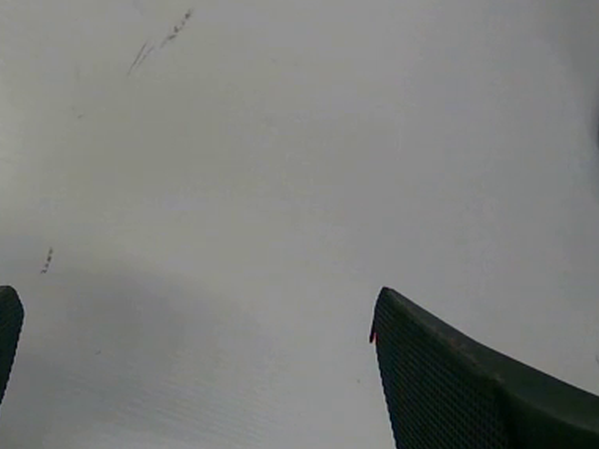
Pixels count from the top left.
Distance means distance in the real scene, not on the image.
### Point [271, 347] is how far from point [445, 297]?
approx 5.2 inches

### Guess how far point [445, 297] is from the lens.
Maybe 16.2 inches.

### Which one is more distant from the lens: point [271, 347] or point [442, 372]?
Point [271, 347] is further.

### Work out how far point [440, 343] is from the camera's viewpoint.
The depth is 4.3 inches.

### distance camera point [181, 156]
Roughly 11.9 inches.

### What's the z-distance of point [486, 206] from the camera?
That's 16.8 inches.

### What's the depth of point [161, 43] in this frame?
The camera is 11.5 inches from point [161, 43].

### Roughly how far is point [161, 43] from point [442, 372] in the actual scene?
Roughly 9.3 inches.

